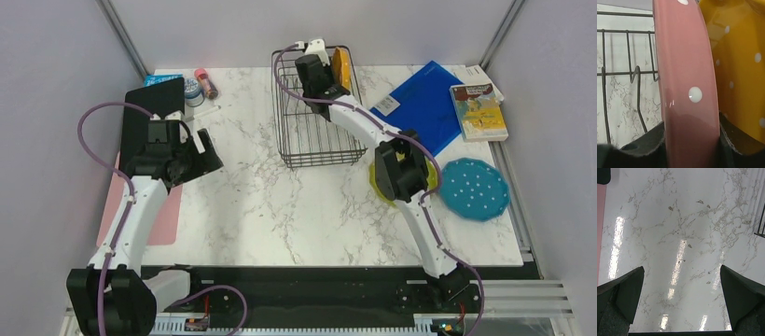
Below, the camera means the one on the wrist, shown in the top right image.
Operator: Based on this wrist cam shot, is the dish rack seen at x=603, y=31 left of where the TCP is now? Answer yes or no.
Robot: Yes.
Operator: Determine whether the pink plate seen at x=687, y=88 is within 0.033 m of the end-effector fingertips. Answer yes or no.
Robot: No.
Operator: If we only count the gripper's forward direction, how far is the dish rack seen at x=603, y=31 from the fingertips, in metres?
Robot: 0.149
